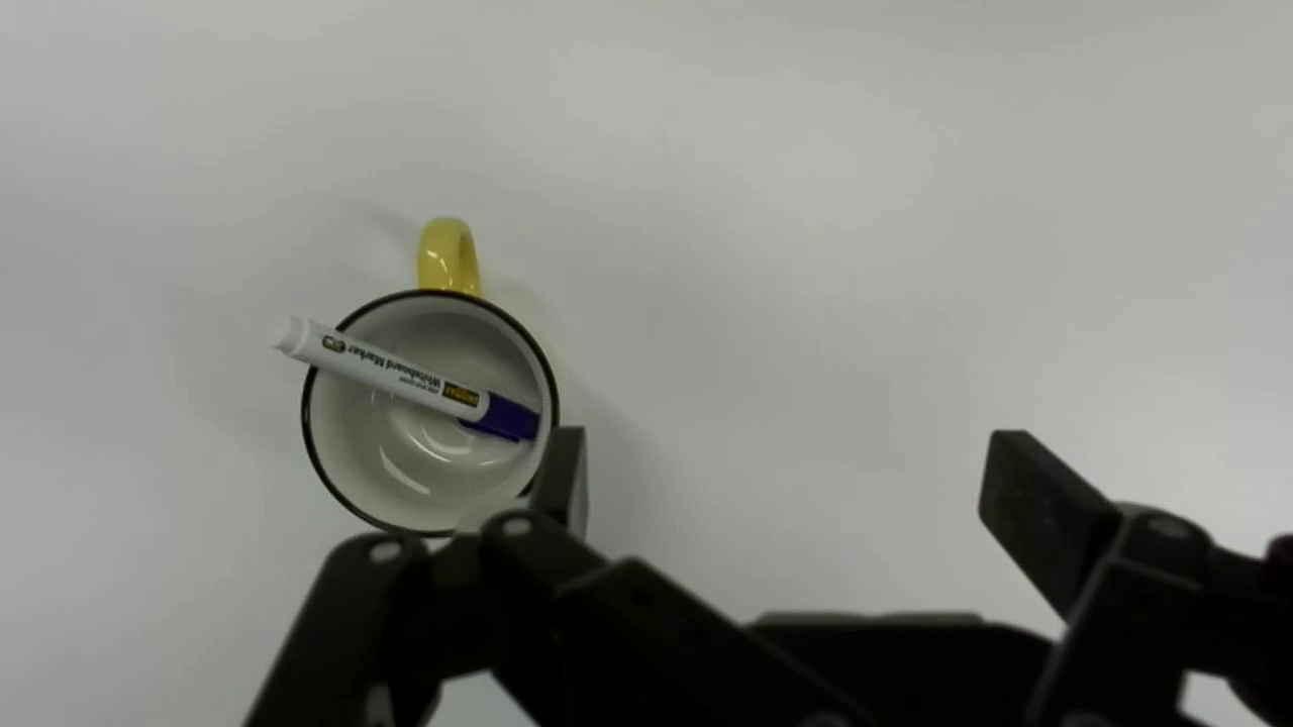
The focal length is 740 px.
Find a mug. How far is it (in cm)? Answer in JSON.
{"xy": [419, 473], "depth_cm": 33.8}
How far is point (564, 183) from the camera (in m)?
0.359
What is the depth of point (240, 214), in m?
0.354
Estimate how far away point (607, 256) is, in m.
0.362
